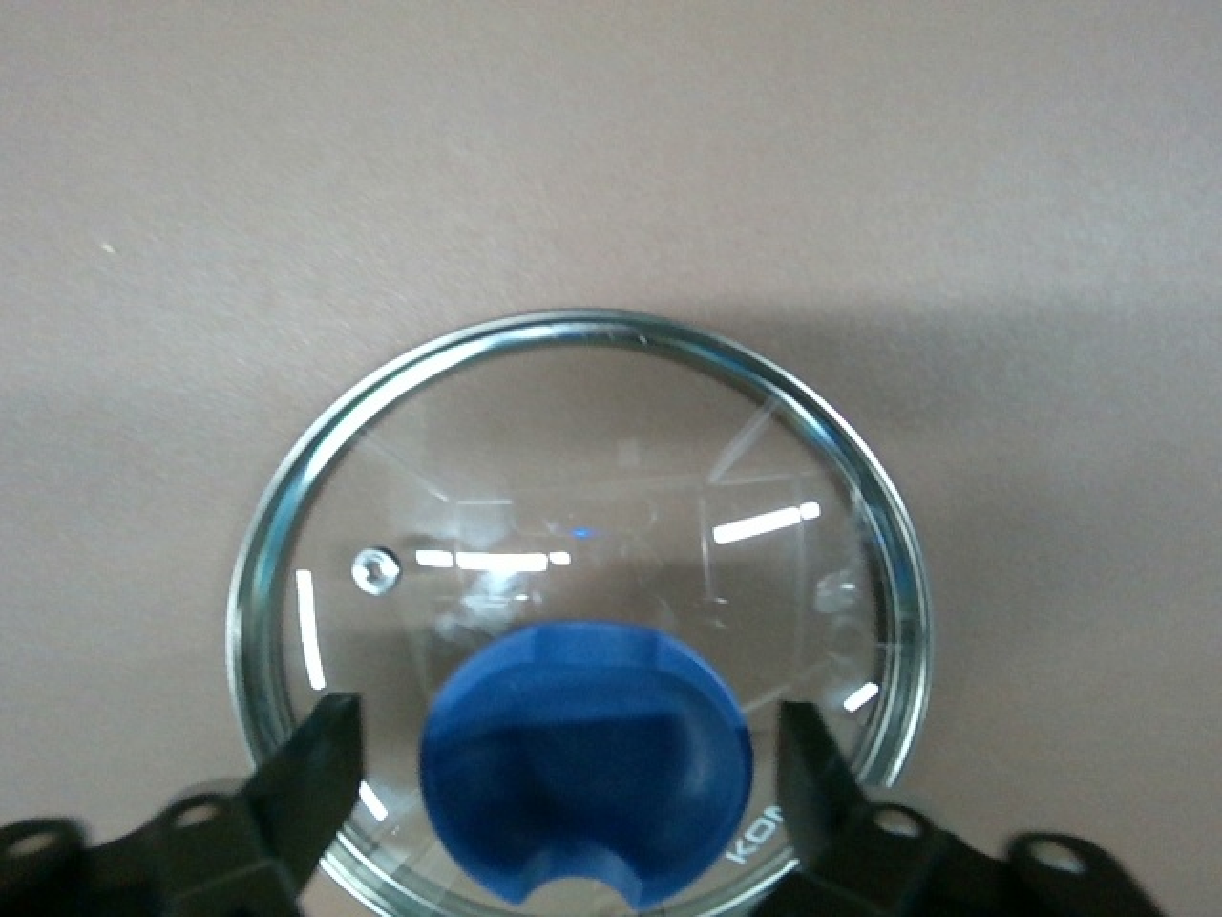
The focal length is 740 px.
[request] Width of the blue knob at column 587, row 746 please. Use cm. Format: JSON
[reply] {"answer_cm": 6.0}
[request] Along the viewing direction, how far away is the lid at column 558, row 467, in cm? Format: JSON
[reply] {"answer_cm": 18.2}
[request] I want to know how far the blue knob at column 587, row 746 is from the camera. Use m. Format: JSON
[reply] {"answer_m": 0.131}
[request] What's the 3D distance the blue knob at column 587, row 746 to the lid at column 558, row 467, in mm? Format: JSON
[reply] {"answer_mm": 71}
